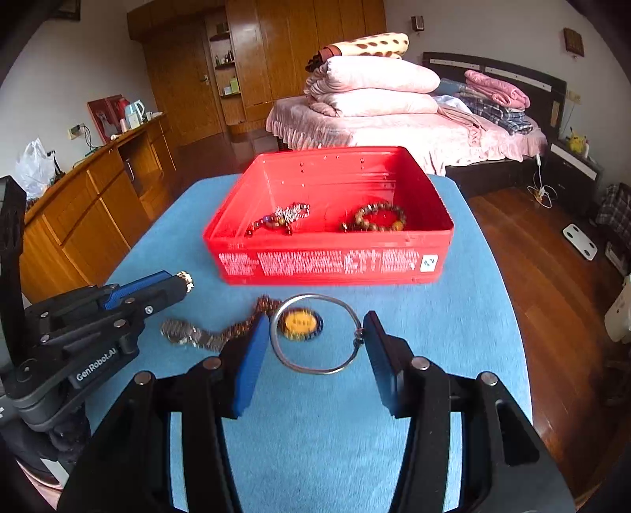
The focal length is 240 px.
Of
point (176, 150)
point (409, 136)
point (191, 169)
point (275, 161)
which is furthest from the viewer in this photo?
point (191, 169)

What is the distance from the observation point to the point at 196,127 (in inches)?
120.41

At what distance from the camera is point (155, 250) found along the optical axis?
13.40 inches

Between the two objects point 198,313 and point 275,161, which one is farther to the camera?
point 275,161

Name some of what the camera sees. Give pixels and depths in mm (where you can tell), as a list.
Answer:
- brown bead strand (266,305)
- silver watch band (185,336)
- red tin box (335,263): 227 mm
- thin silver bangle (316,336)
- bead bracelet (375,217)
- wooden sideboard (91,205)

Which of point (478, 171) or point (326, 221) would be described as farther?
point (478, 171)

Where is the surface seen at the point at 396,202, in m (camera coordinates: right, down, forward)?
(0.123, -0.086, 0.351)

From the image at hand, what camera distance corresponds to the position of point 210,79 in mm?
2607

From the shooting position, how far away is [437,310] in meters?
0.211

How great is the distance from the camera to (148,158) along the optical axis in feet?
4.801

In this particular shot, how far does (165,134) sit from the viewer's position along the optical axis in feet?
5.750

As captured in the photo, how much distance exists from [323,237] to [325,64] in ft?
3.469

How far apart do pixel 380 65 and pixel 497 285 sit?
1.139 metres

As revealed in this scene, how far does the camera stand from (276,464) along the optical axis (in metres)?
0.131

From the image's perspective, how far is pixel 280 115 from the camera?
1707 mm

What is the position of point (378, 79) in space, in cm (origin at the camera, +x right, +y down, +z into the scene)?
(29.4, -84.4, 88.7)

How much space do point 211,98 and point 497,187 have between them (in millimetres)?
3775

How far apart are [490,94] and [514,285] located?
1232 mm
